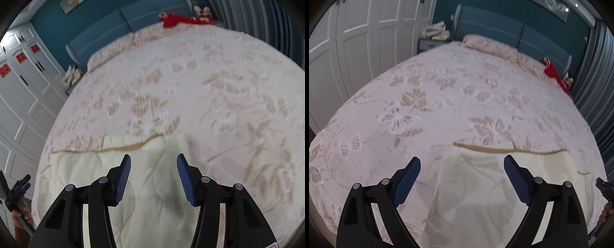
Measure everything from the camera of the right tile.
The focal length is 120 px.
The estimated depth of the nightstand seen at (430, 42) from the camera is 1.363 m.
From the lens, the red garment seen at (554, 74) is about 1.062 m away.
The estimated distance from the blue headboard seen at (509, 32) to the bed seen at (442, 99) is 1.604 m.
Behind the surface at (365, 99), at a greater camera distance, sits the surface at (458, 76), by 0.235 m.
